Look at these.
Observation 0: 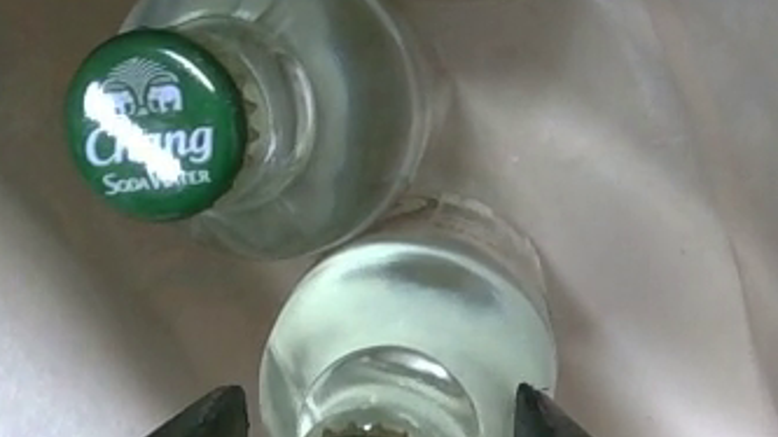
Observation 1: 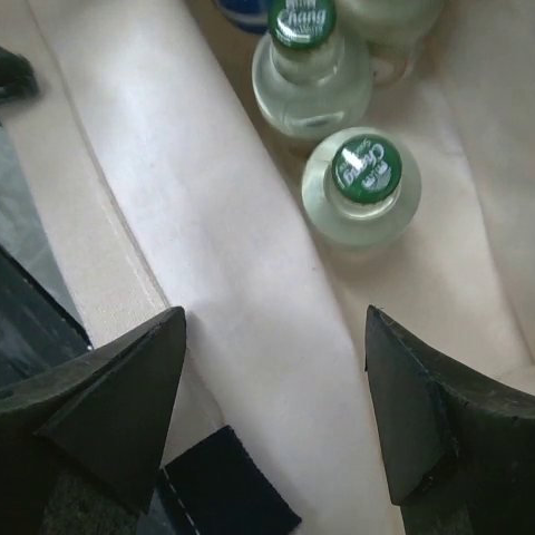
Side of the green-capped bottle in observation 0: left.
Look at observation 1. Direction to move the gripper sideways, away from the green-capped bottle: left.
